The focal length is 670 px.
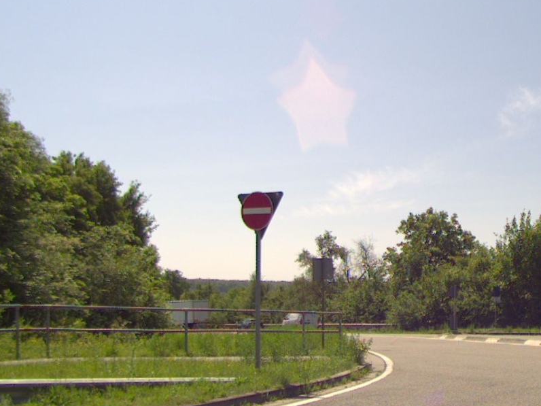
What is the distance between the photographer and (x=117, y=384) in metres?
8.48

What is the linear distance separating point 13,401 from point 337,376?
552 centimetres

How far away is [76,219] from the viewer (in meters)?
36.6

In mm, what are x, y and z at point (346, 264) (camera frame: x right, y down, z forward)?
(8271, 6313, 72646)

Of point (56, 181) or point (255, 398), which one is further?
point (56, 181)

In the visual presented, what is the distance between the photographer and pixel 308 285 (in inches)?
2893

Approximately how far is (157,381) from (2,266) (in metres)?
16.7

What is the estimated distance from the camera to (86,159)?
45.6 metres

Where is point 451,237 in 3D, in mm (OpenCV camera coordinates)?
(15080, 2602, 54488)

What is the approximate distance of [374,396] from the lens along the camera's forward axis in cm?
839

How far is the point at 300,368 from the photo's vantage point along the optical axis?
33.1 feet

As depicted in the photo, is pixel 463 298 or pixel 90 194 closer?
pixel 90 194

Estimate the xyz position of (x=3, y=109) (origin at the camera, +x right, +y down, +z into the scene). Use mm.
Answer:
(-12817, -4236, 37107)

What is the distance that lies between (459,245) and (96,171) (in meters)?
29.7

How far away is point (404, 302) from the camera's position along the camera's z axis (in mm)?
48361

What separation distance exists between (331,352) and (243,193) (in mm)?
3556

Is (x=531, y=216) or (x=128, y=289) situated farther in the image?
(x=531, y=216)

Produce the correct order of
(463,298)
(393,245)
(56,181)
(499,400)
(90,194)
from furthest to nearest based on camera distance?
(393,245)
(463,298)
(90,194)
(56,181)
(499,400)

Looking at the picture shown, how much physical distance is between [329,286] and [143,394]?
62021 mm

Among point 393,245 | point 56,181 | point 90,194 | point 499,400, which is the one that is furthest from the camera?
point 393,245

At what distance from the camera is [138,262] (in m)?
37.2

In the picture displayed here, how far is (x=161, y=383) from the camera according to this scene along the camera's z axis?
845 centimetres

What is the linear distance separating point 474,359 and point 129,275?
23.0 meters
